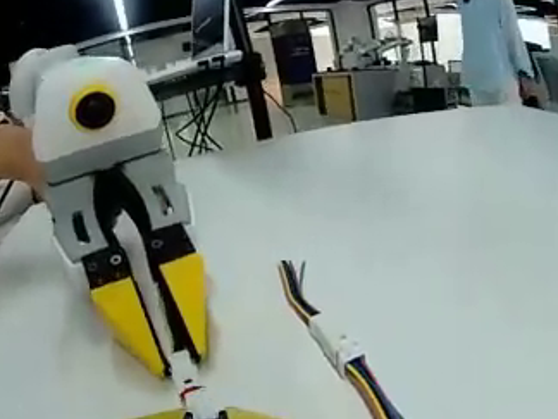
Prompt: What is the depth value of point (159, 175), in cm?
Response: Approximately 19.2 cm.

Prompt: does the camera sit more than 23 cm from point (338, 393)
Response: no

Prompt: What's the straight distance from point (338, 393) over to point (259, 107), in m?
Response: Roughly 0.702 m.

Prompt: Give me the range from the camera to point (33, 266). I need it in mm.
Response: 278 mm from the camera.

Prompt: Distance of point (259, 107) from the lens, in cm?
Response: About 76.7 cm.

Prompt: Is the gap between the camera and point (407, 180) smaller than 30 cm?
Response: no

